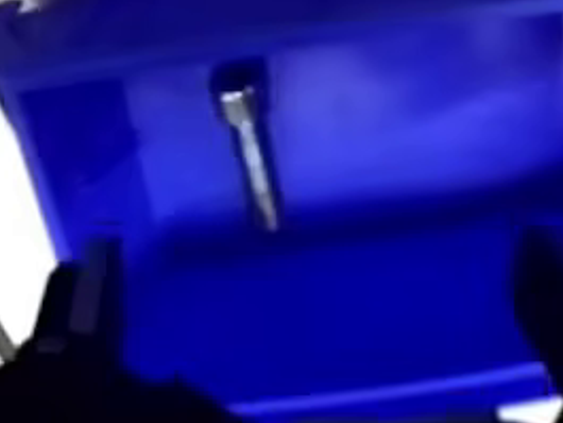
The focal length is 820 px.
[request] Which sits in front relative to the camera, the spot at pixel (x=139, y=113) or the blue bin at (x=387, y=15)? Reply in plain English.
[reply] Checking the spot at pixel (x=139, y=113) against the blue bin at (x=387, y=15), the one with less depth is the blue bin at (x=387, y=15).
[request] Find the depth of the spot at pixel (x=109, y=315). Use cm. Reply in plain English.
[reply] The z-distance from the camera to the spot at pixel (x=109, y=315) is 13.9 cm.
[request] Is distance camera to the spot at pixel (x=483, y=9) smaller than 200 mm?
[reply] Yes.
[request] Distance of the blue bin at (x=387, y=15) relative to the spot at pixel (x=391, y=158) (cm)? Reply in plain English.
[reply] Going straight from the spot at pixel (x=391, y=158) to the blue bin at (x=387, y=15) covers 9.9 cm.
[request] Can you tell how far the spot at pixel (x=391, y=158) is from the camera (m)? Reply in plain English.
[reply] Looking through the camera, the spot at pixel (x=391, y=158) is about 0.241 m away.
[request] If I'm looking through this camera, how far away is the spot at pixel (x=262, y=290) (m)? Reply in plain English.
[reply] The spot at pixel (x=262, y=290) has a depth from the camera of 0.235 m.
